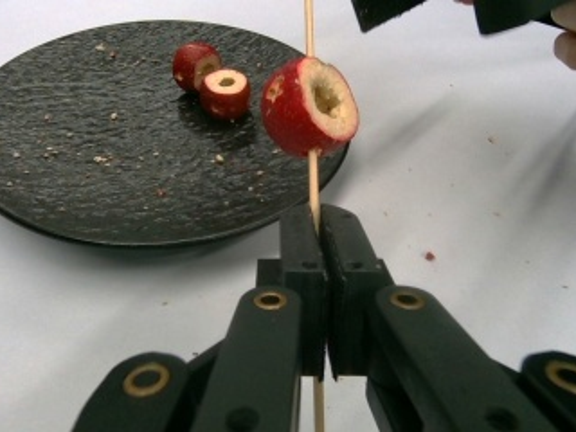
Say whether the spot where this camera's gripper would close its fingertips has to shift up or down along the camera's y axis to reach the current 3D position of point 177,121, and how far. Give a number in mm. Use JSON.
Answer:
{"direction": "up", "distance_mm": 64}

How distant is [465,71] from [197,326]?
303mm

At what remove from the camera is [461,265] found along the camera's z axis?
0.194m

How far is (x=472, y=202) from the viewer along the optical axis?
226 mm

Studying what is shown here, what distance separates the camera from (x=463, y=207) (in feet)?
0.728

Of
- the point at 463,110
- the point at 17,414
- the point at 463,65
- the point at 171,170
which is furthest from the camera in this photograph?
the point at 463,65

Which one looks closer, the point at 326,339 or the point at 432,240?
the point at 326,339

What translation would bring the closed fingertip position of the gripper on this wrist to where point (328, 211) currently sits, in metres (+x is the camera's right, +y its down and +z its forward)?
(0.005, -0.009, -0.009)

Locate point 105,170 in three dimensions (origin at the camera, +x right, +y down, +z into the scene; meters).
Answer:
(-0.093, -0.023, 0.195)

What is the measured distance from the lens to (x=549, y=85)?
328 millimetres

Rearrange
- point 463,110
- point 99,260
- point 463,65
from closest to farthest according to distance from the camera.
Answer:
point 99,260 < point 463,110 < point 463,65

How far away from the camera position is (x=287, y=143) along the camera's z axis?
0.097 metres

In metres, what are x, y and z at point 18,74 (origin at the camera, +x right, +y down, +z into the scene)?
(-0.158, -0.083, 0.222)

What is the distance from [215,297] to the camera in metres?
0.168

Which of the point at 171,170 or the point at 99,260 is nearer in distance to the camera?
the point at 99,260

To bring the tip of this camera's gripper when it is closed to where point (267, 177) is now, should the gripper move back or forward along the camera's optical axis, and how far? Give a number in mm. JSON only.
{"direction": "forward", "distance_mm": 86}

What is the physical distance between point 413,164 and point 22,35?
0.307m

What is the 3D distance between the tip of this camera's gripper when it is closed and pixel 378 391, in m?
0.049

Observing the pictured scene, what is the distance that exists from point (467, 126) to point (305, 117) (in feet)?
0.740

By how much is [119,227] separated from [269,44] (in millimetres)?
183

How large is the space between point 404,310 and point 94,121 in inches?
8.31

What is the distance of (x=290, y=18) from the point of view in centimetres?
36.5

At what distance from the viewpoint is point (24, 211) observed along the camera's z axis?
0.158 m

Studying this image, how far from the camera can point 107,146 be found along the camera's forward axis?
0.681ft

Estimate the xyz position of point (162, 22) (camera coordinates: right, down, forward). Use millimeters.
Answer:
(-92, -142, 283)

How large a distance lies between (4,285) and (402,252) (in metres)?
0.181

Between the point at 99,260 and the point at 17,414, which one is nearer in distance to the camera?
the point at 17,414
